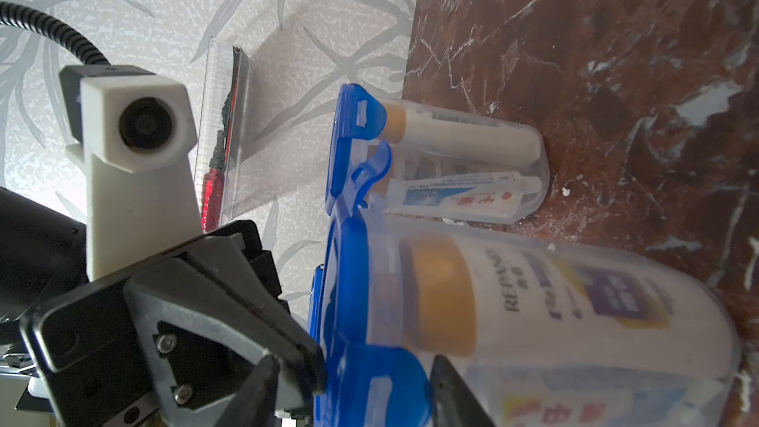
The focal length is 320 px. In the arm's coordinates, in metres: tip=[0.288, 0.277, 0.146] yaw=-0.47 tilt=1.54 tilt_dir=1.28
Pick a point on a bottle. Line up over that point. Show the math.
Bottle: at (572, 308)
Spot straight below the gripper: (518, 385)
Error right in the picture ~ 0.017 m
Error up in the picture ~ 0.018 m
Picture right, in the arm's axes = (cos(yaw), sin(yaw)) = (cos(-0.47), sin(-0.47)) = (0.892, -0.453)
Picture up, in the arm's axes = (-sin(yaw), cos(yaw)) = (0.453, 0.892)
Move = error right * picture right + error up * picture up = 0.017 * (0.892, -0.453) + 0.018 * (0.453, 0.892) = (0.023, 0.008) m
New position = tip + move = (0.288, 0.277) + (0.023, 0.008) = (0.311, 0.285) m
Length of the move = sqrt(0.023**2 + 0.008**2) = 0.024 m
Lined up already (within 0.02 m)? 0.024 >= 0.02, so no
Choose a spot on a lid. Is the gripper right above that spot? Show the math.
Lid: at (343, 287)
Spot straight below the gripper: (518, 385)
Error right in the picture ~ 0.018 m, ignoring height (the point only appears left of the landing spot because of the viewpoint)
Error up in the picture ~ 0.014 m
Picture right, in the arm's axes = (cos(yaw), sin(yaw)) = (cos(-0.47), sin(-0.47)) = (0.892, -0.453)
Picture up, in the arm's axes = (-sin(yaw), cos(yaw)) = (0.453, 0.892)
Move = error right * picture right + error up * picture up = 0.018 * (0.892, -0.453) + 0.014 * (0.453, 0.892) = (0.022, 0.004) m
New position = tip + move = (0.288, 0.277) + (0.022, 0.004) = (0.310, 0.281) m
Length of the move = sqrt(0.022**2 + 0.004**2) = 0.022 m
Lined up (within 0.02 m)? 0.022 >= 0.02, so no
